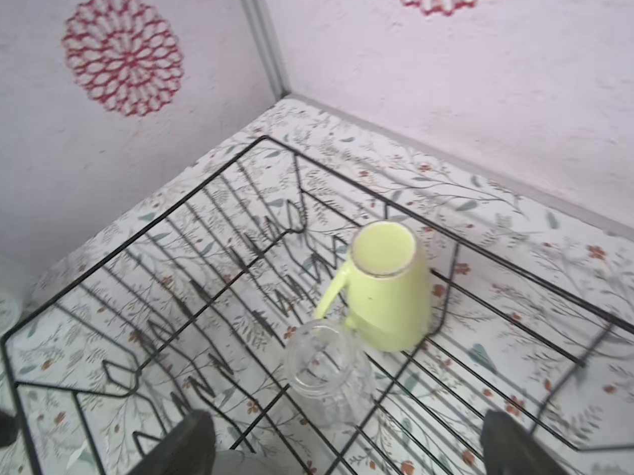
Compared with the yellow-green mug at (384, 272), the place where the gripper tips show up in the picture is lower.
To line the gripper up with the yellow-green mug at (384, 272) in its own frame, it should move 2.6 centimeters right and 5.1 centimeters down.
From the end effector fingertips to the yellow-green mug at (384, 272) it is 17.4 centimeters.
